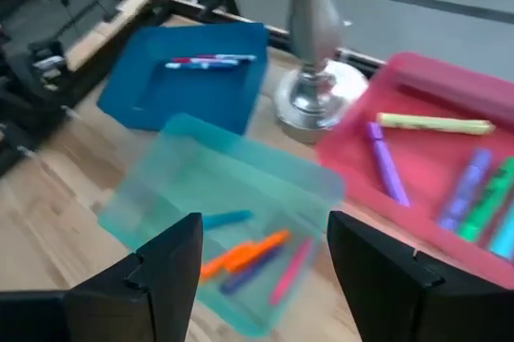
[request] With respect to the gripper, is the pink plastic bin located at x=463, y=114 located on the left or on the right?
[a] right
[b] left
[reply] [a] right
